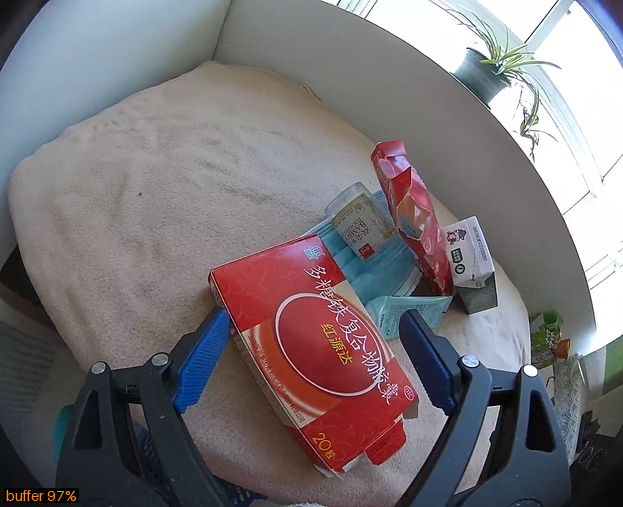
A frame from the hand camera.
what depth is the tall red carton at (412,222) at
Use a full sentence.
From the look of it, the tall red carton at (412,222) is 12.7 centimetres from the camera.
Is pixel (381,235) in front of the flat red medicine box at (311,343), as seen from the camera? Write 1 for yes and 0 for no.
0
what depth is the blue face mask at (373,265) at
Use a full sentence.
The estimated depth of the blue face mask at (373,265) from the camera is 17.9 centimetres.
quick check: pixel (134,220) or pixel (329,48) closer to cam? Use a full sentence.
Comparing how far pixel (134,220) and pixel (329,48) are from the camera, the nearer is pixel (134,220).
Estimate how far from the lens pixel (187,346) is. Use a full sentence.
The estimated depth of pixel (187,346) from the camera is 7.8 centimetres.
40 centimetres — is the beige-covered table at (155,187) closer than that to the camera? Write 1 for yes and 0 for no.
1
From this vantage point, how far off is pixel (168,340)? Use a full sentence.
The scene depth at pixel (168,340) is 11.3 centimetres.
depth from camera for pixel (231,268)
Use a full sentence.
The distance between the lens and pixel (231,268) is 12.6 centimetres.
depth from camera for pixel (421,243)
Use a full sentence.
Looking through the camera, pixel (421,243) is about 13.1 centimetres away.
